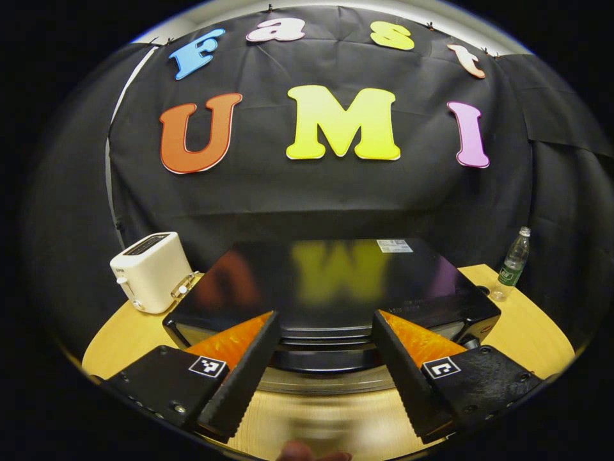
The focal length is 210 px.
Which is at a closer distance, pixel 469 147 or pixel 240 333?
pixel 240 333

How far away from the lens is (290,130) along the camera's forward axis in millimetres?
502

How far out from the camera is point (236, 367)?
70 millimetres

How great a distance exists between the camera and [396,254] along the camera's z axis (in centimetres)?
23.0

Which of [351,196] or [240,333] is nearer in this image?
[240,333]

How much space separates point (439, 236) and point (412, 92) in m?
0.547

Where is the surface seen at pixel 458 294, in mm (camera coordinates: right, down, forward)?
(135, 66, 138)

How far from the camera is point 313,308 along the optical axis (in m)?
0.152

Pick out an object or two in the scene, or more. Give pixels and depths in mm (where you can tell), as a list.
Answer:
- white toaster (151, 271)
- blurred silvery strip (320, 378)
- black electric oven (333, 282): 185 mm
- plastic bottle (515, 258)

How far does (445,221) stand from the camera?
530 millimetres

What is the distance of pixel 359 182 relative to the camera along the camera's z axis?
1.724 ft

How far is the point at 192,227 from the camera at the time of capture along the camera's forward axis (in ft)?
1.847

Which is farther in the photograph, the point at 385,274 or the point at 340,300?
the point at 385,274

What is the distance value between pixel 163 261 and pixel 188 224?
0.208m

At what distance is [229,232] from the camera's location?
56.6cm

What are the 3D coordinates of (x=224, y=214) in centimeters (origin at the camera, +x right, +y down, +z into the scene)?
(-24.0, -5.2, 55.5)

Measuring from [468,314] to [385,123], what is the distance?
575 mm

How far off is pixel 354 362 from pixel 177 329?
149 millimetres
